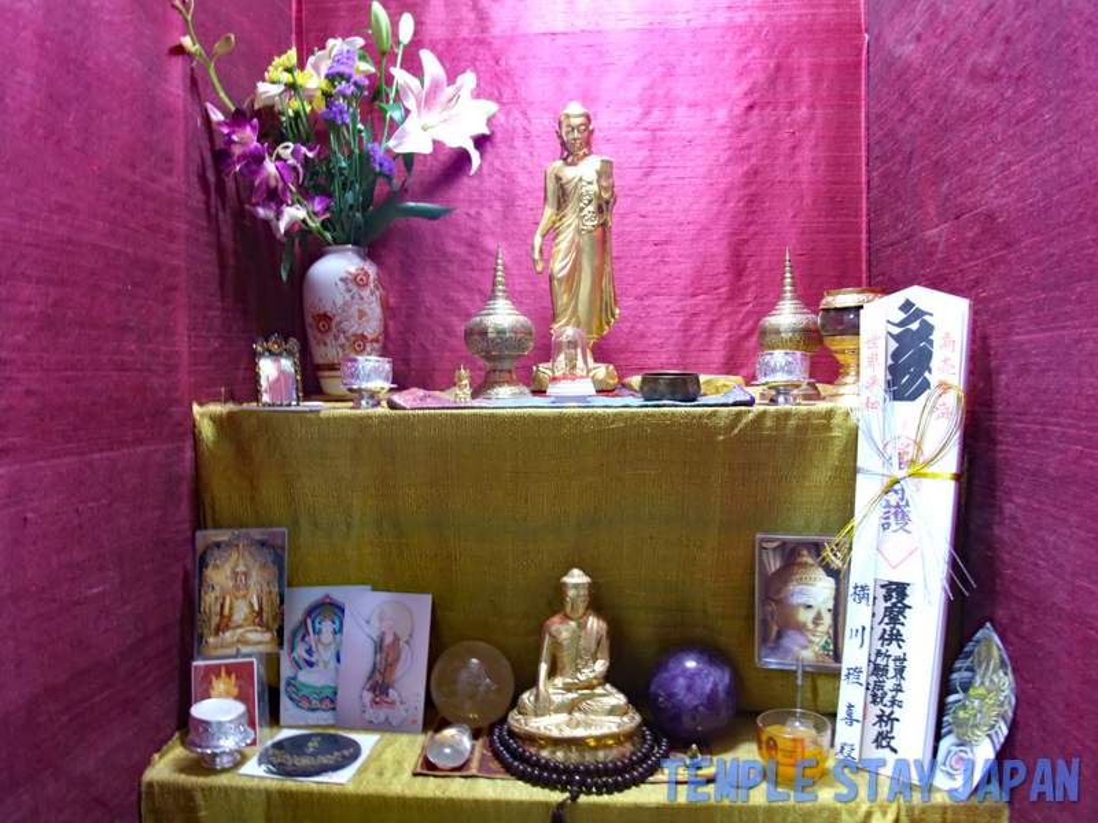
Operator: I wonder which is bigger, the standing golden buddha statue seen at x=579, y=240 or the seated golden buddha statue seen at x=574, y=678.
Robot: standing golden buddha statue
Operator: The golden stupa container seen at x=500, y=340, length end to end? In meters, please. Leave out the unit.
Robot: 0.17
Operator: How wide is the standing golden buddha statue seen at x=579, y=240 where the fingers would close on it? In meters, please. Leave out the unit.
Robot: 0.09
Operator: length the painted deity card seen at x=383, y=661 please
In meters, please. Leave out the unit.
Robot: 0.14
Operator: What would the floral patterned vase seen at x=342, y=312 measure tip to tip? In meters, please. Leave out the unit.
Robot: 0.17
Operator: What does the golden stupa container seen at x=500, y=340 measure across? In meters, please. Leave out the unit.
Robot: 0.08
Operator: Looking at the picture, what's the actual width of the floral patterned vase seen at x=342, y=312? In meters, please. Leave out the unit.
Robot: 0.09
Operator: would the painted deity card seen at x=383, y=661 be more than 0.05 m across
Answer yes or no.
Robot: Yes.
